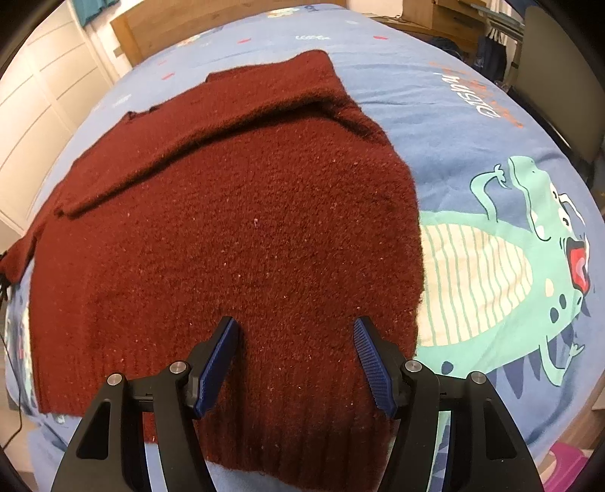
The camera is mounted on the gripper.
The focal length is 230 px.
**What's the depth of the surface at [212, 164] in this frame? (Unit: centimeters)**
Around 16.9 cm

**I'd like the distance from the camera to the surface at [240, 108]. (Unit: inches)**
Around 7.4 in

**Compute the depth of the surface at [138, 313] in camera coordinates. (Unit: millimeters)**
Around 135 mm

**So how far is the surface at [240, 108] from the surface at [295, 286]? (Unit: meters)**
Around 0.180 m

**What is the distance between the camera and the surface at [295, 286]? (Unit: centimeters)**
Around 12.7 cm

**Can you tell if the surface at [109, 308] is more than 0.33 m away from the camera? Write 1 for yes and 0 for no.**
0

